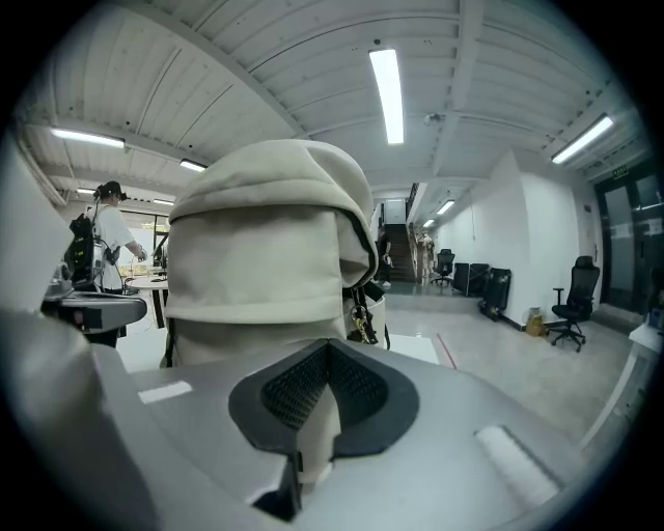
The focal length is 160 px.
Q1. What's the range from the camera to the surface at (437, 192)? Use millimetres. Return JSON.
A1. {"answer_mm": 3407}

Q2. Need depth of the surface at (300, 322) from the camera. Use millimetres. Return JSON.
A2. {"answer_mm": 118}

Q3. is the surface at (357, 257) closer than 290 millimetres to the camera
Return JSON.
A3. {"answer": true}

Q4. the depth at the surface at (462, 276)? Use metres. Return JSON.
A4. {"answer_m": 2.681}

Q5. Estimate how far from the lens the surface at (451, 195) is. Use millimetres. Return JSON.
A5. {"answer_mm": 3327}

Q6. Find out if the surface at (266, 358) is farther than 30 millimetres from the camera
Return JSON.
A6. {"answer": true}

